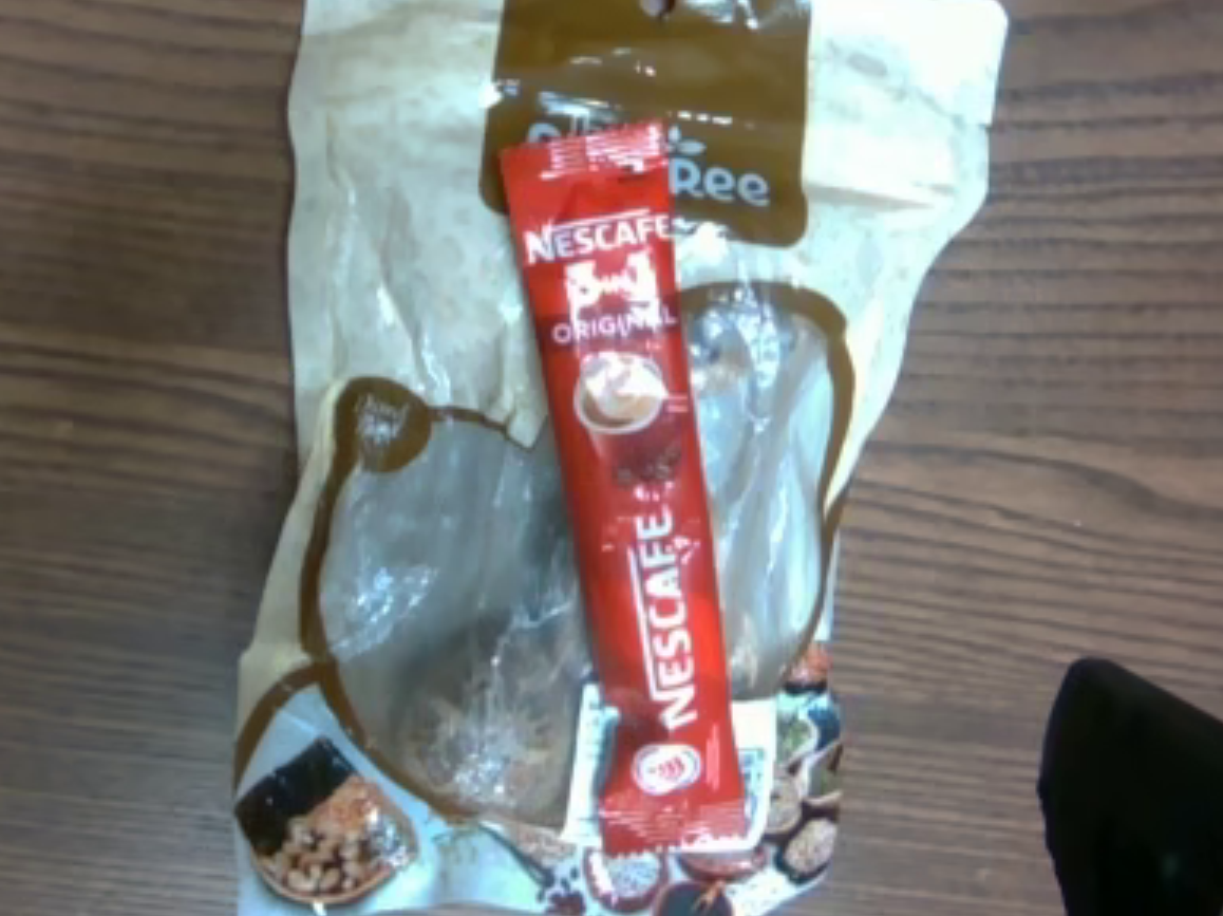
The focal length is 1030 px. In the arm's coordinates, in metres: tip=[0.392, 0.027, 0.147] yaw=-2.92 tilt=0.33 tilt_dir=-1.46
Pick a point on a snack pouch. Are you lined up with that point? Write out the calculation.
Snack pouch: at (426, 762)
Going straight down, the gripper lands at: (456, 429)
Error right in the picture ≈ -0.006 m
Error up in the picture ≈ -0.076 m
Picture right, in the arm's axes = (cos(yaw), sin(yaw)) = (cos(-2.92), sin(-2.92)) = (-0.976, -0.220)
Picture up, in the arm's axes = (-sin(yaw), cos(yaw)) = (0.220, -0.976)
Move = error right × picture right + error up × picture up = -0.006 × (-0.976, -0.220) + (-0.076) × (0.220, -0.976) = (-0.011, 0.075) m
Goal = tip + move = (0.392, 0.027) + (-0.011, 0.075) = (0.381, 0.102) m
Length of the move = √((-0.011)² + 0.075²) = 0.076 m
Lined up (within 0.02 m)? 0.076 ≥ 0.02, so no
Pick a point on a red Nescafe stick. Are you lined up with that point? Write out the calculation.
Red Nescafe stick: at (587, 182)
Going straight down, the gripper lands at: (456, 429)
Error right in the picture ≈ 0.026 m
Error up in the picture ≈ 0.053 m
Picture right, in the arm's axes = (cos(yaw), sin(yaw)) = (cos(-2.92), sin(-2.92)) = (-0.976, -0.220)
Picture up, in the arm's axes = (-sin(yaw), cos(yaw)) = (0.220, -0.976)
Move = error right × picture right + error up × picture up = 0.026 × (-0.976, -0.220) + 0.053 × (0.220, -0.976) = (-0.014, -0.057) m
Goal = tip + move = (0.392, 0.027) + (-0.014, -0.057) = (0.378, -0.030) m
Length of the move = √((-0.014)² + (-0.057)²) = 0.059 m
Lined up (within 0.02 m)? 0.059 ≥ 0.02, so no
